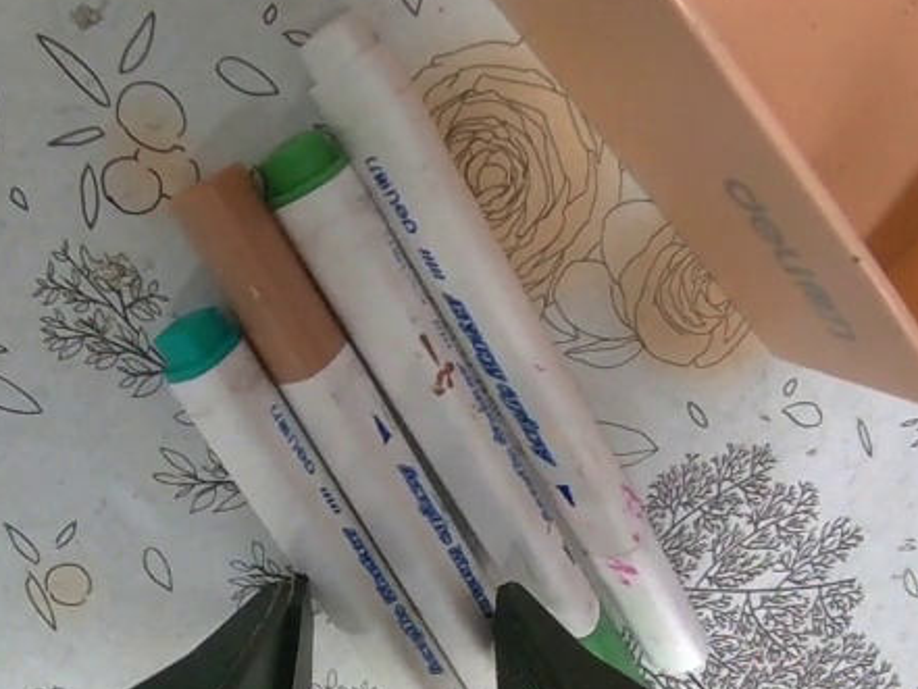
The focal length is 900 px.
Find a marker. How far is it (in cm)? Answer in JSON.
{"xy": [225, 390], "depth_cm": 12.9}
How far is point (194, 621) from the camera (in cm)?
14.9
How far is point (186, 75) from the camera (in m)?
0.124
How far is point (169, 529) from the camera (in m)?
0.143
